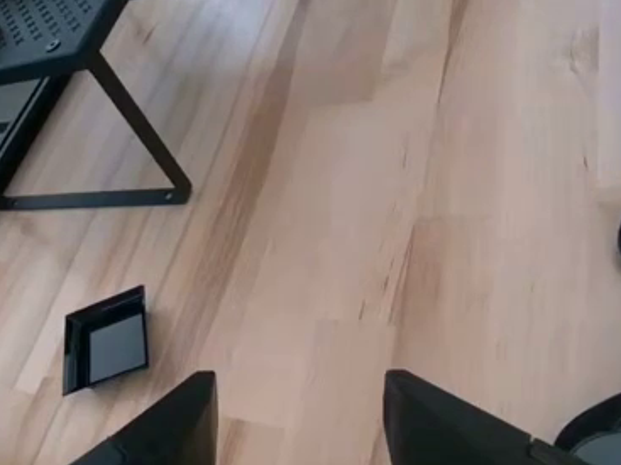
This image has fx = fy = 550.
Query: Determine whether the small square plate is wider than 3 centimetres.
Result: Yes
